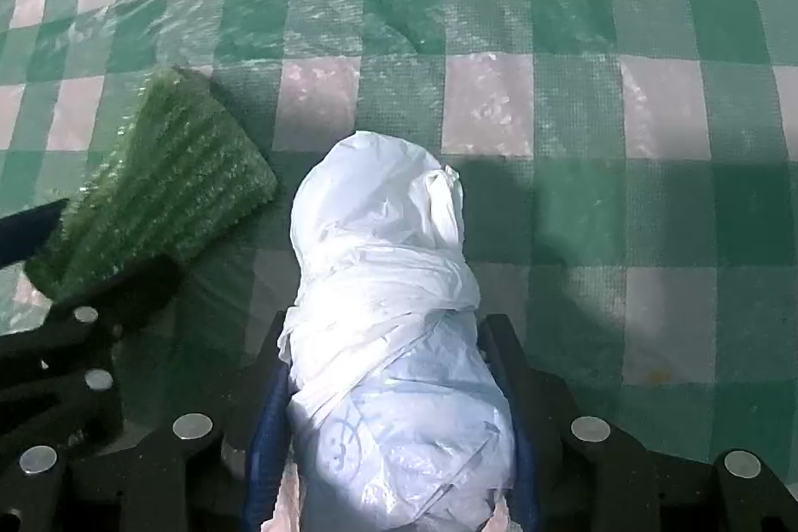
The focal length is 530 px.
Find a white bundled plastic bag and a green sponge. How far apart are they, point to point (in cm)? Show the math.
White bundled plastic bag: at (400, 417), depth ≈ 7.9 cm
Green sponge: at (182, 173), depth ≈ 16.3 cm
Difference in the image plane ≈ 8.1 cm
Depth difference = 16.3 - 7.9 = 8.4 cm
Straight-line distance = √(difference in the image plane² + depth difference²) = √(8.1² + 8.4²) = 11.7 cm
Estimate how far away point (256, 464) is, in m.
0.071
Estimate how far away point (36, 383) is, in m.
0.096
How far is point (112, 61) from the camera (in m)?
0.206
